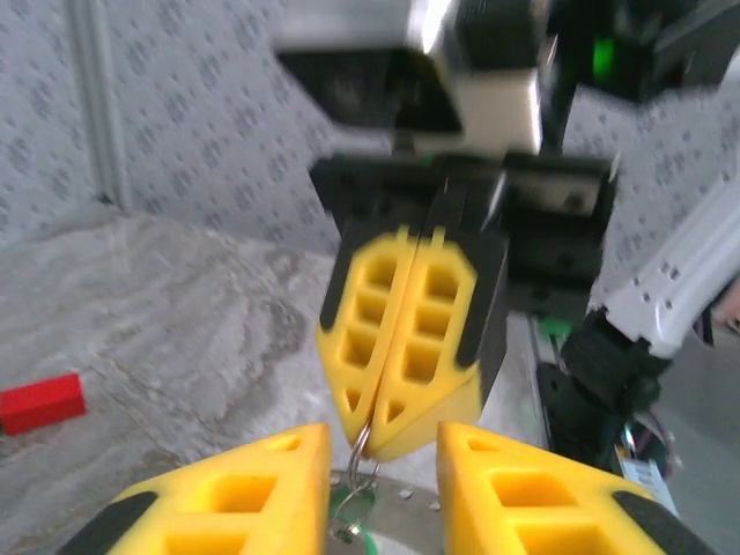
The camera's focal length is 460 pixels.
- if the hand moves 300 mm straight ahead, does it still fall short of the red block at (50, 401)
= no
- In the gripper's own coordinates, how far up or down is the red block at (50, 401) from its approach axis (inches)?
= down 7.8
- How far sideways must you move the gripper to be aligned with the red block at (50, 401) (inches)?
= left 11.4
